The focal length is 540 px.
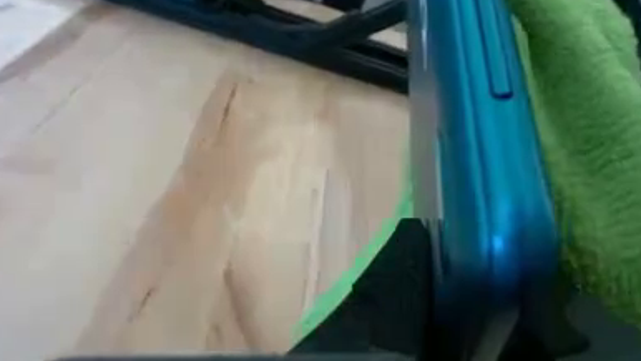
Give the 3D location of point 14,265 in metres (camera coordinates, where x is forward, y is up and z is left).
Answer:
(0.294, -0.041, 0.151)

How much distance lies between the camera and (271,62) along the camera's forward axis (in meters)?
0.558

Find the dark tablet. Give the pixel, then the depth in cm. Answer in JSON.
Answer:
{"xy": [470, 130], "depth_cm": 7.0}

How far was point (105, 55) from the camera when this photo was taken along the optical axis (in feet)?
1.565

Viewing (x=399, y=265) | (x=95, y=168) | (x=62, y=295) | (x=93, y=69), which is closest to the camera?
(x=399, y=265)

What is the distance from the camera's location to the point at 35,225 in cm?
31.7

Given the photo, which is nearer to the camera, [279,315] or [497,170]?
[497,170]

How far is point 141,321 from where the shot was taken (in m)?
0.287

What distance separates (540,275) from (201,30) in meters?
0.542

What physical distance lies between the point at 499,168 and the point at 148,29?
527 mm

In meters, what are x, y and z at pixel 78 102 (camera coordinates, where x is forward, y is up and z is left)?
(0.417, 0.058, 0.173)

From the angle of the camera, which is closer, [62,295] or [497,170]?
[497,170]

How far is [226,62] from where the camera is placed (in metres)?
0.530

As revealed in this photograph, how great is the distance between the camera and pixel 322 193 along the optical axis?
0.411 metres

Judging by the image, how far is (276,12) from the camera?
0.606m

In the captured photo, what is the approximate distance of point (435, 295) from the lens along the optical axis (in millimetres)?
77

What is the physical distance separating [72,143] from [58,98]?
0.053 meters

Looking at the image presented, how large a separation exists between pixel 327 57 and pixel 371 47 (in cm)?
5.8
